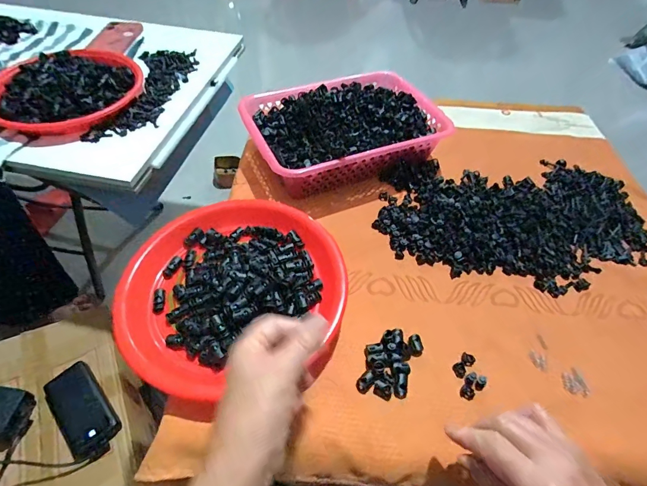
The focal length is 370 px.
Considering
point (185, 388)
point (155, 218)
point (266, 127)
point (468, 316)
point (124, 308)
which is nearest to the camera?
point (185, 388)

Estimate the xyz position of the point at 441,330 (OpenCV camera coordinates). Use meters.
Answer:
(0.144, 0.106, 0.450)

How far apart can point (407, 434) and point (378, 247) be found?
241mm

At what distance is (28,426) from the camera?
0.640 meters

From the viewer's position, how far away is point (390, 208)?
553 millimetres

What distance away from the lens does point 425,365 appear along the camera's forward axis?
1.368 feet

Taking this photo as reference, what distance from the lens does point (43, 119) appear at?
607mm

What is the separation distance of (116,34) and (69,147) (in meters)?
0.381

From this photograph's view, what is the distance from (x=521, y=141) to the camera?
705 mm

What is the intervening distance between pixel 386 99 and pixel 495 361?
0.451m

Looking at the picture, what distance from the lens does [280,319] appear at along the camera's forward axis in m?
0.323

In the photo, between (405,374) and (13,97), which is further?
(13,97)

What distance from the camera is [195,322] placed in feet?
1.338

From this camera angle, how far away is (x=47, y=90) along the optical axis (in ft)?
2.049

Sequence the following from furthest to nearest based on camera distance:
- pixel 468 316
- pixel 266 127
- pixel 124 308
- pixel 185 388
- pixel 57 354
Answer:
pixel 57 354 > pixel 266 127 > pixel 468 316 > pixel 124 308 > pixel 185 388

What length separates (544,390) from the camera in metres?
0.411

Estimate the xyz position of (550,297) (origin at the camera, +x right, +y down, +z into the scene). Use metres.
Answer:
(0.297, 0.072, 0.481)

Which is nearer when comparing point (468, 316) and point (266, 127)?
point (468, 316)

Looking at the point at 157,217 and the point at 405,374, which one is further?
the point at 157,217

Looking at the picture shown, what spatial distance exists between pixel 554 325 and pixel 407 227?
22.0cm

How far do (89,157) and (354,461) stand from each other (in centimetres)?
58.4

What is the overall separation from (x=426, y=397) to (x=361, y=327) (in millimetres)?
103

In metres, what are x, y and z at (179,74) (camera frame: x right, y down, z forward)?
(-0.286, -0.334, 0.731)
